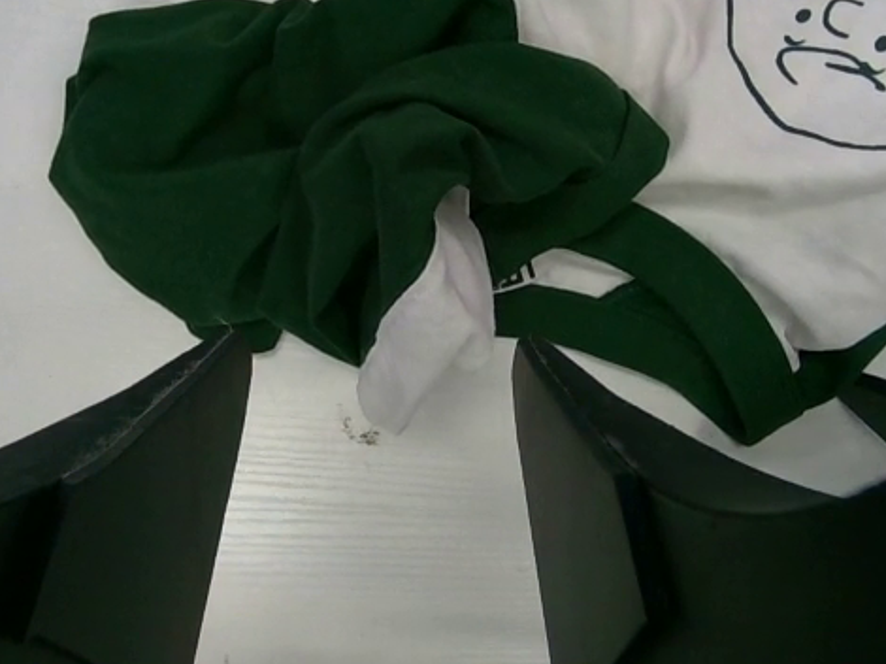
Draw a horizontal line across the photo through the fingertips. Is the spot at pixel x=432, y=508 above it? No.
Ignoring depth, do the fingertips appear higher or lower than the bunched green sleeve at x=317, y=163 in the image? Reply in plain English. In the image, the fingertips appear lower than the bunched green sleeve at x=317, y=163.
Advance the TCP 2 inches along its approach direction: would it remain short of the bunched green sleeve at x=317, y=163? yes
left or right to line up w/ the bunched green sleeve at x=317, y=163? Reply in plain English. I'd say left.
